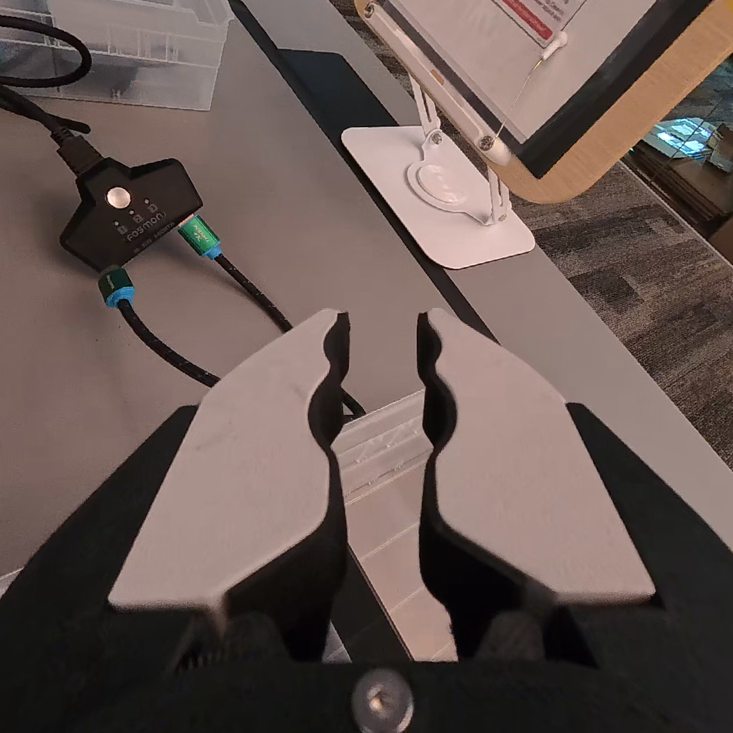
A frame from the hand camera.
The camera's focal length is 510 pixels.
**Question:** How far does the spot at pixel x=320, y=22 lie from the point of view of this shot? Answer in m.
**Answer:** roughly 0.737 m

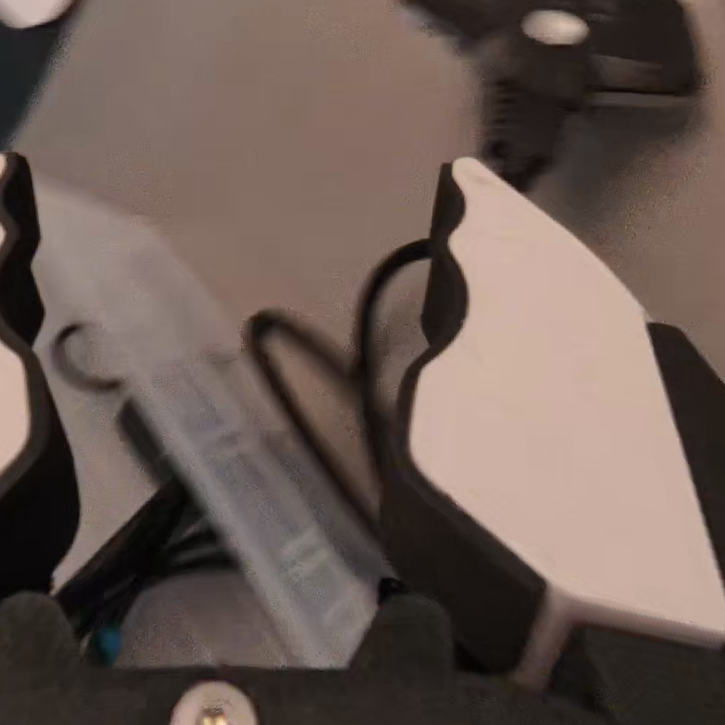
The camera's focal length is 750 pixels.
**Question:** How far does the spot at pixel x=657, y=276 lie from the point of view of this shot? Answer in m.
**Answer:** roughly 0.282 m

